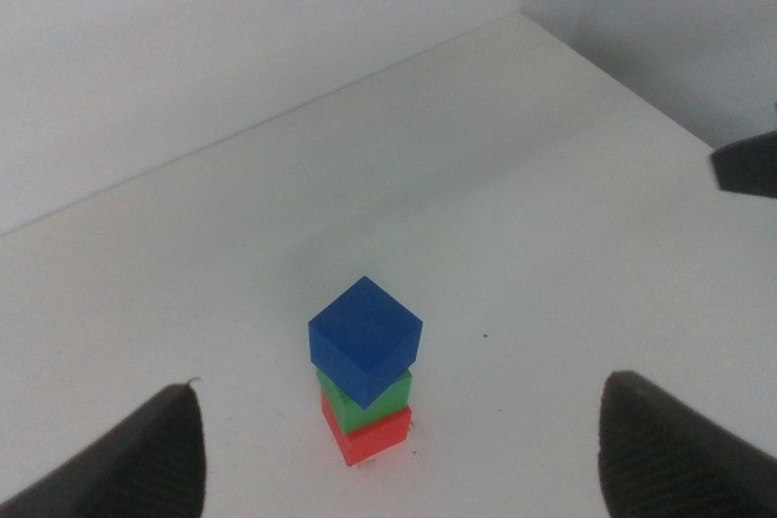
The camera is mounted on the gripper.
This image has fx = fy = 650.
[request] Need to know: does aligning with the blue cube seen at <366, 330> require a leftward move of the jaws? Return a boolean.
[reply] True
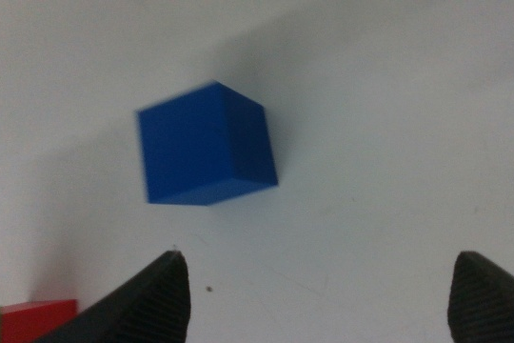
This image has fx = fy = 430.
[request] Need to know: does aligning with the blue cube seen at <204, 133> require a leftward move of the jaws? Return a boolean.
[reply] True
